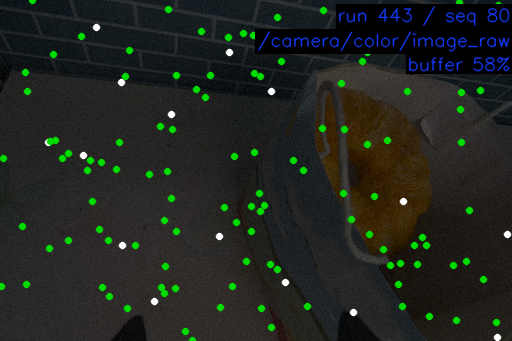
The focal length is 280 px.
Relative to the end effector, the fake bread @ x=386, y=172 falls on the right.
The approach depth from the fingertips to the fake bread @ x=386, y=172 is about 13.4 centimeters.
